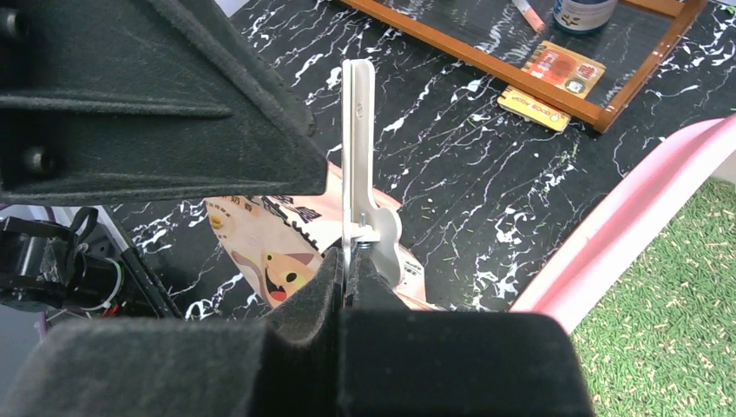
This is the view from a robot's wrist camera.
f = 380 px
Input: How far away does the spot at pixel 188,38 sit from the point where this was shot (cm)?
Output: 9.2cm.
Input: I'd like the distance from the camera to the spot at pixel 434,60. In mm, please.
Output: 500mm.
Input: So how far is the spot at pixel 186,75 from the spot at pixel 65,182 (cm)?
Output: 4.2cm.
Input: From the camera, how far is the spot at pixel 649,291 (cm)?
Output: 33.4cm.
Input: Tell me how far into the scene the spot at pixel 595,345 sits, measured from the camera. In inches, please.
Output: 12.9in.
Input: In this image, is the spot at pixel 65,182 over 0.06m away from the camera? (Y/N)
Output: Y.
